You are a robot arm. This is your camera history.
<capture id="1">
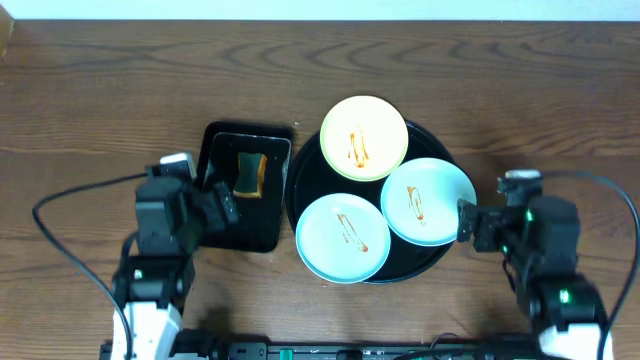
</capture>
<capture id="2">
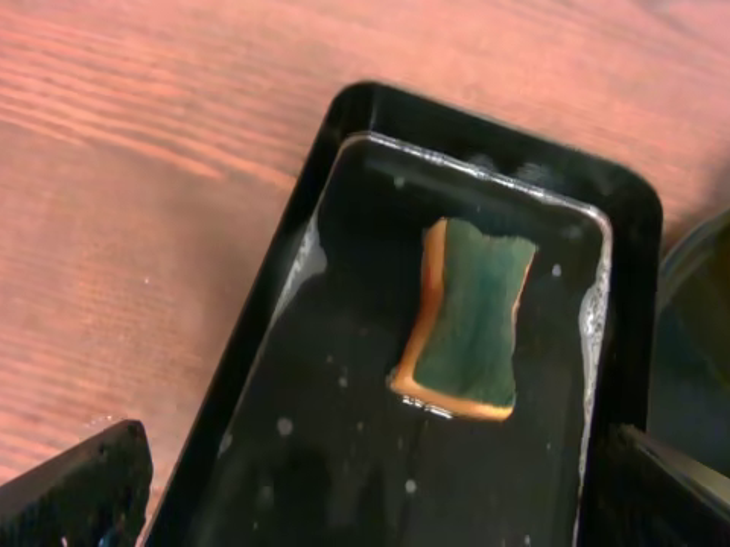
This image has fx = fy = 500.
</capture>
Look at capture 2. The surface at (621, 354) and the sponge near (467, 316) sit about 8.7 centimetres from each other.
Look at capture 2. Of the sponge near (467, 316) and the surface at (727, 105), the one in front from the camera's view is the sponge near (467, 316).
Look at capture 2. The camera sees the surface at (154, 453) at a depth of 22.4 centimetres.
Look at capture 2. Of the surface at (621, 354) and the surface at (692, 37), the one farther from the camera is the surface at (692, 37).
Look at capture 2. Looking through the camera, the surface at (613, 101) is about 33.7 centimetres away.
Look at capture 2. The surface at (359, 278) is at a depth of 26.3 centimetres.
